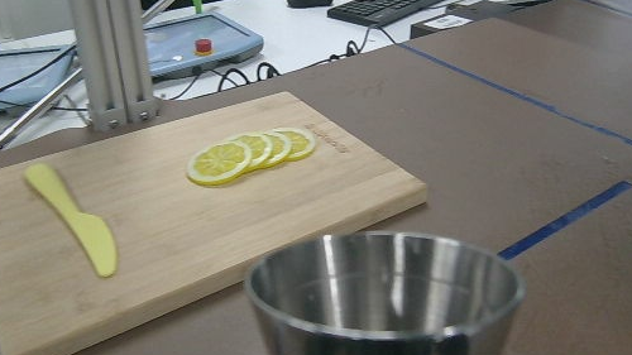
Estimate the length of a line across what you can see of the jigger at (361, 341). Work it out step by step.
Actual span ≈ 4.1 cm
Edges: (264, 341), (503, 341)
Span in pixels = 503 - 264 = 239 px
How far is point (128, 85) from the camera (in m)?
0.603
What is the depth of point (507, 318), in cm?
10.1
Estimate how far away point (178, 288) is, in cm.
39.3
